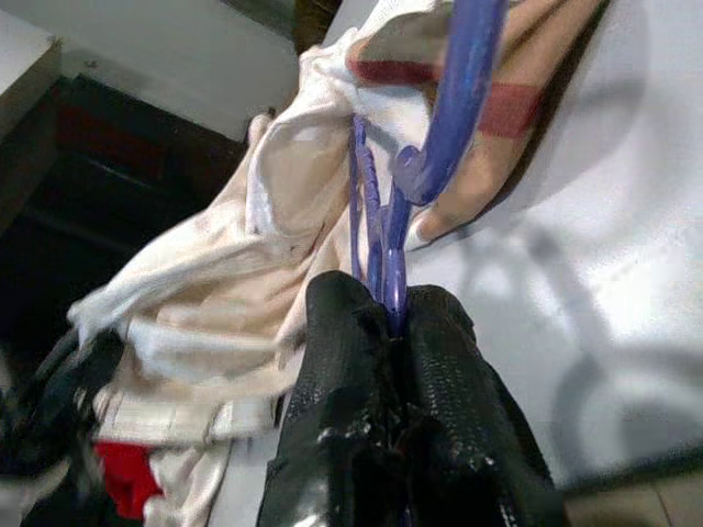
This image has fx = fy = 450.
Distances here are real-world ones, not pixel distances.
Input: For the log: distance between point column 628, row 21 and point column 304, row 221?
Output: about 0.177 metres
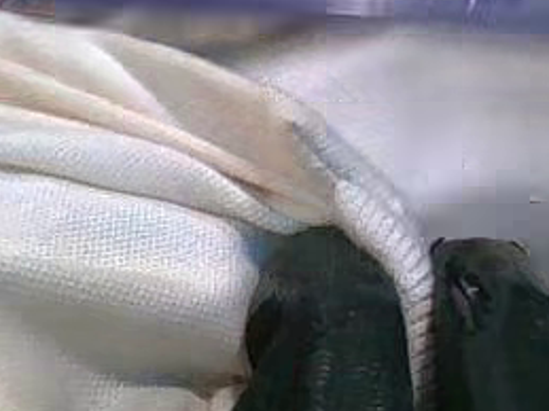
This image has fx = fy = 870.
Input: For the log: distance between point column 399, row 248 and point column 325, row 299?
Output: about 0.014 metres
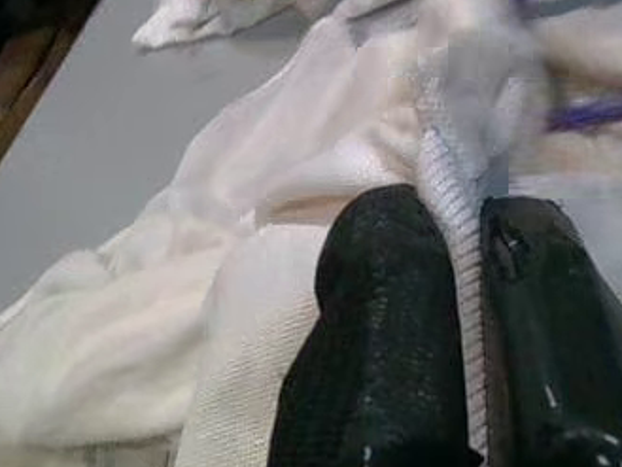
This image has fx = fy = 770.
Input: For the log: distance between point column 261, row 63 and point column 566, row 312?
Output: about 0.425 metres
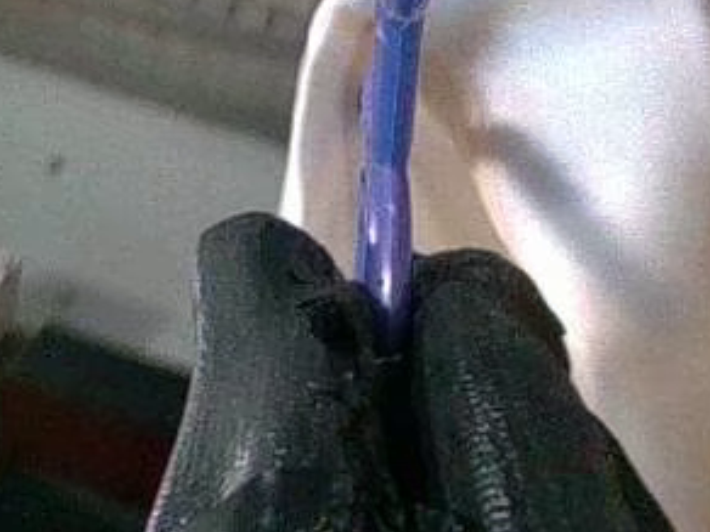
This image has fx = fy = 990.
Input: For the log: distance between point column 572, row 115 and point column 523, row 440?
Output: about 0.081 metres
